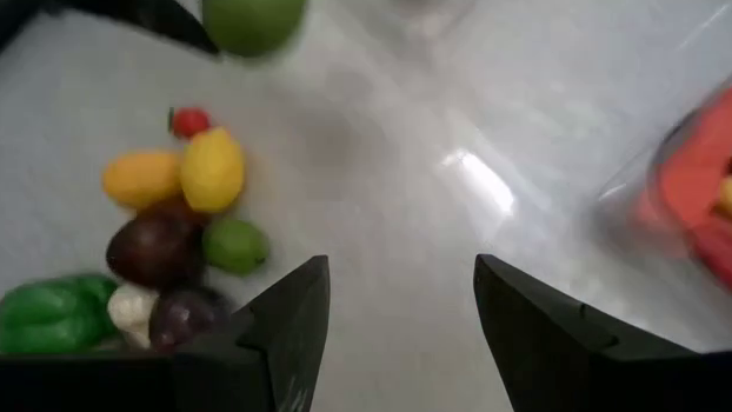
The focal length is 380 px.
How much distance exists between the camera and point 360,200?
12.51 inches

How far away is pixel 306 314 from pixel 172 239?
0.857 feet

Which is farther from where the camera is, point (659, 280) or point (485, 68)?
point (485, 68)

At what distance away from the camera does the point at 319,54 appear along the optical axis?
344mm

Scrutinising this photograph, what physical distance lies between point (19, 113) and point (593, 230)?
0.584 m

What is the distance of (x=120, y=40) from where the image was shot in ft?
1.316

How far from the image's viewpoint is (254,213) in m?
0.338

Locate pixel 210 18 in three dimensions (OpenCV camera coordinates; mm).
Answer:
(-77, -93, 187)

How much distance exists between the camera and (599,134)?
0.922 ft

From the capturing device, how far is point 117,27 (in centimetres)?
40.5

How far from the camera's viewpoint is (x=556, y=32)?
0.978 feet

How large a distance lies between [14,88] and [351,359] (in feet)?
1.576

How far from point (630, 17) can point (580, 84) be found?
2.44 inches

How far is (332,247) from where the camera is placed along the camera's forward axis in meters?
0.318

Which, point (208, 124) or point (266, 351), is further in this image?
point (208, 124)

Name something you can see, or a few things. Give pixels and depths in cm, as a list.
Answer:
- lemon (212, 170): 30.4 cm

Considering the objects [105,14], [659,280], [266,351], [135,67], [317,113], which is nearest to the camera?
[266,351]

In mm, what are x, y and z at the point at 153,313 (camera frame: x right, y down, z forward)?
(-167, 85, 297)
